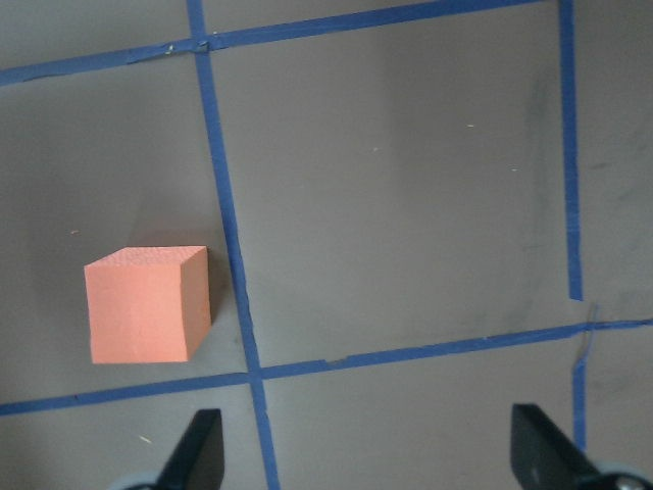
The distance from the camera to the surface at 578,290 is 35 centimeters.
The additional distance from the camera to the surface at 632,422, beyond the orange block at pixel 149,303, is 8 centimeters.
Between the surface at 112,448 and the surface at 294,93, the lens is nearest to the surface at 294,93.
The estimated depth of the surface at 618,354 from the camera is 36 centimeters.
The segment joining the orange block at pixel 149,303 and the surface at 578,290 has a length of 30 centimeters.
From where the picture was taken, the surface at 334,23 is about 31 centimeters away.
